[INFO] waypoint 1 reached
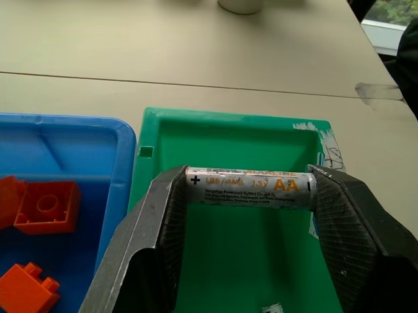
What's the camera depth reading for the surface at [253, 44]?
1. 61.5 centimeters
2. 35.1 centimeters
2
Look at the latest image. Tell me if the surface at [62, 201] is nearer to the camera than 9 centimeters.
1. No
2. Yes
1
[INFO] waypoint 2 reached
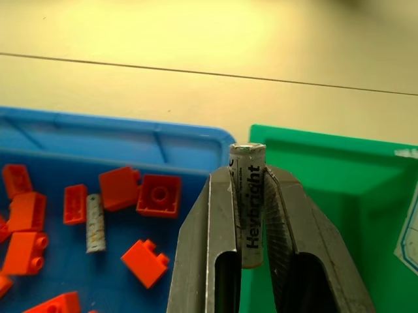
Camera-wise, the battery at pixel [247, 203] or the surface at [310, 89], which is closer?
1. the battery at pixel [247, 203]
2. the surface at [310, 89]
1
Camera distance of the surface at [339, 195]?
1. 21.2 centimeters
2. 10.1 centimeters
1
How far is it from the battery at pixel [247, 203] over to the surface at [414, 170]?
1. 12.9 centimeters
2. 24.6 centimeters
1
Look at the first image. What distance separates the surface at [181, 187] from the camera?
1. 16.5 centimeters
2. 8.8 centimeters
2
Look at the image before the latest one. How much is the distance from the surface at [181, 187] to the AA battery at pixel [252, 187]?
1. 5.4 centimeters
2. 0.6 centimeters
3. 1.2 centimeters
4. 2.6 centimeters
4
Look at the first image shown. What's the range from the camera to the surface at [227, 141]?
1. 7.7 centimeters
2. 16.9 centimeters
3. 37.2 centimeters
2
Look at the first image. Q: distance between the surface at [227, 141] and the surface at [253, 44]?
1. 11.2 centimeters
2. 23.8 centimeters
2
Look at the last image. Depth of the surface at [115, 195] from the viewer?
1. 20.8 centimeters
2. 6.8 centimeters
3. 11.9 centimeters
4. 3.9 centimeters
1
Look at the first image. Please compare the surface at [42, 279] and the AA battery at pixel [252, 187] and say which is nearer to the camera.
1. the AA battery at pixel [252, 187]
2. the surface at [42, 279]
1
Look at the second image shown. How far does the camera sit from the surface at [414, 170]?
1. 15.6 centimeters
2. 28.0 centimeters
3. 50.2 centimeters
1
